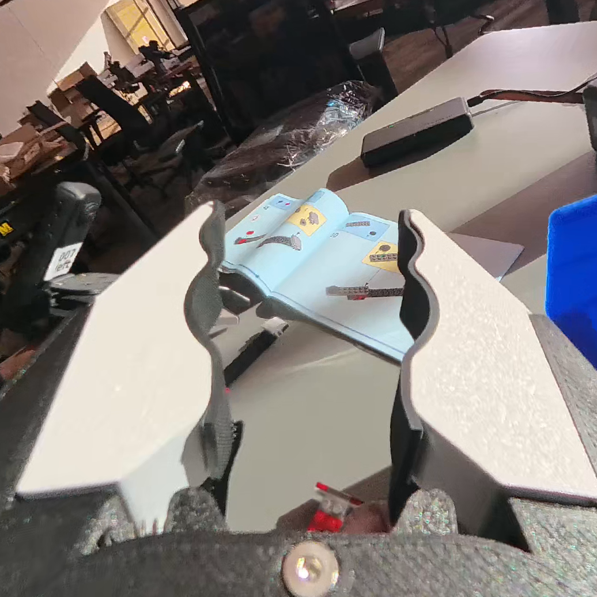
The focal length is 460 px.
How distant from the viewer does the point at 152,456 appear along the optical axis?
0.07 meters

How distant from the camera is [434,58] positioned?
320.4 cm

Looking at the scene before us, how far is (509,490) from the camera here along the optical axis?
0.07 m

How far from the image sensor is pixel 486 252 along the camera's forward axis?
35.0 centimetres

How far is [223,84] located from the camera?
143.1 cm

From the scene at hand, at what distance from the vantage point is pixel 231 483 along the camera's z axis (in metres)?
0.32

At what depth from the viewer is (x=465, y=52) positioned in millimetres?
662
